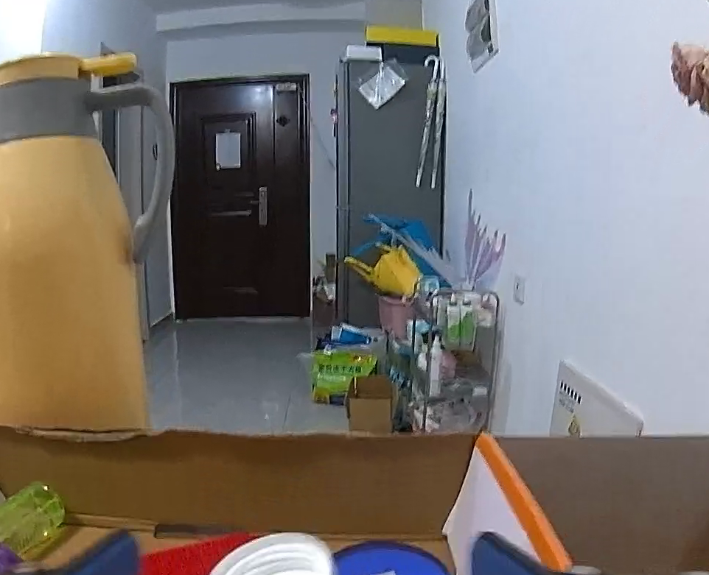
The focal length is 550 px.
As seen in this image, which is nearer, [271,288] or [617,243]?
[617,243]

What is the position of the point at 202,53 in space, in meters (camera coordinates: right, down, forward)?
(-1.217, -2.056, 4.267)

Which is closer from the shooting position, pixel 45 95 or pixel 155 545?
pixel 155 545

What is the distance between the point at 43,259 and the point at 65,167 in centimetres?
6.3

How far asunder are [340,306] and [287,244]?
1.55m

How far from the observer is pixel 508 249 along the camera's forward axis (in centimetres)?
184.3

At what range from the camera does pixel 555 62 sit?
139.2cm

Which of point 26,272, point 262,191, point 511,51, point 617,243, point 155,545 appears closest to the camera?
point 155,545

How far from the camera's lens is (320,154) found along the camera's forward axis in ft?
14.33

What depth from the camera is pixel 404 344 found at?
2354 millimetres

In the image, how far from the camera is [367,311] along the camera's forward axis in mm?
2945

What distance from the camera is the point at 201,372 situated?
3.22 m

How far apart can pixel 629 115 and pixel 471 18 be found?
4.151 ft

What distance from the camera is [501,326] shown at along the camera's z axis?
189.0 centimetres

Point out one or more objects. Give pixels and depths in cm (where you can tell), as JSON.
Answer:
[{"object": "brown tabletop", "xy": [673, 540], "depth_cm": 29.3}, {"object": "wire rack", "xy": [456, 348]}, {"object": "grey cabinet", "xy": [382, 171], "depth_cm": 287.1}, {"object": "dark door", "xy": [241, 193], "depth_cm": 439.8}, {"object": "pale tiled floor", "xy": [231, 370], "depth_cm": 327.6}]

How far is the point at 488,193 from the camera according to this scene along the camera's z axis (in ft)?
6.86

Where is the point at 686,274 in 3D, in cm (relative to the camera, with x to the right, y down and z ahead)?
(58.9, -5.5, 85.3)

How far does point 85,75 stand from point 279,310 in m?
4.23
